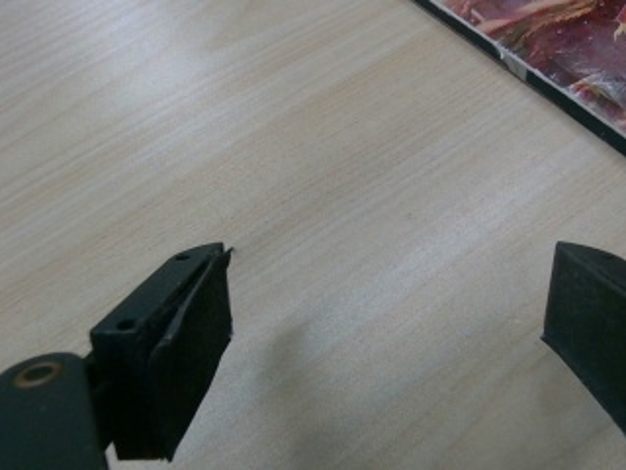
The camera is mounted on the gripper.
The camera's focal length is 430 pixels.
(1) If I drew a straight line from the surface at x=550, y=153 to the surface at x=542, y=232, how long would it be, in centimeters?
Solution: It comes to 2.9 cm.
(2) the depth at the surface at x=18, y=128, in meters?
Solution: Looks like 0.182 m.
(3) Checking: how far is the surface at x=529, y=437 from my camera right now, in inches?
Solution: Approximately 3.8 in.
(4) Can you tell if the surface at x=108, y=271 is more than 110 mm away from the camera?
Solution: yep
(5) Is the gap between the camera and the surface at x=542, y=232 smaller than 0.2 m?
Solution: yep
